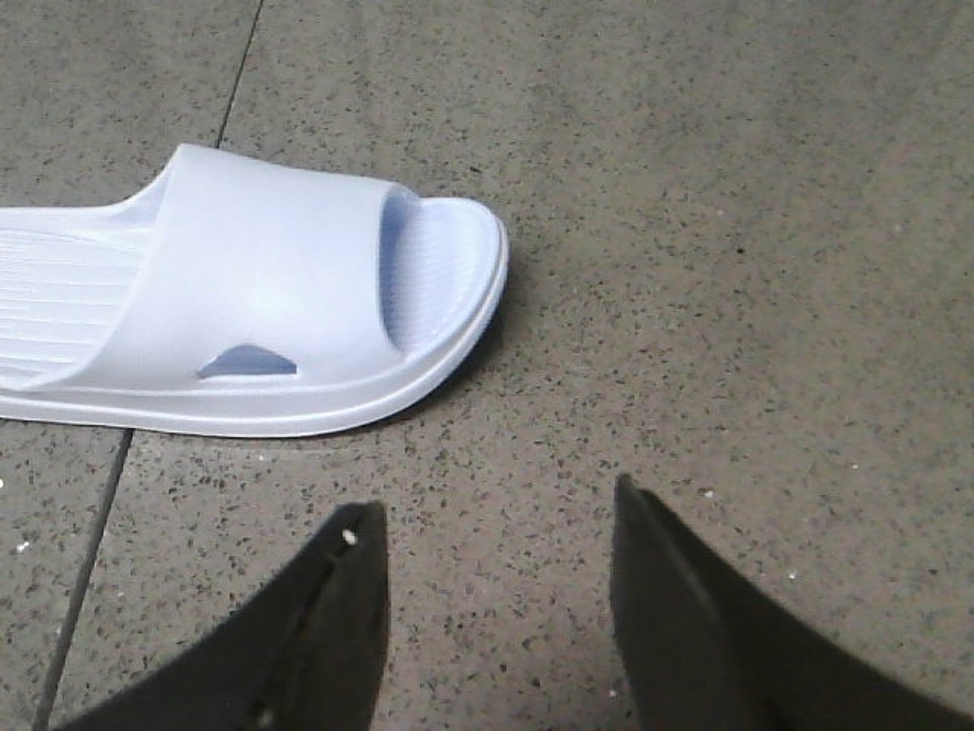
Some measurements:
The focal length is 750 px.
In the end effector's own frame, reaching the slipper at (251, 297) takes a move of 0.079 metres left, 0.000 metres up and 0.136 metres forward.
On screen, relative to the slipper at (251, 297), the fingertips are lower.
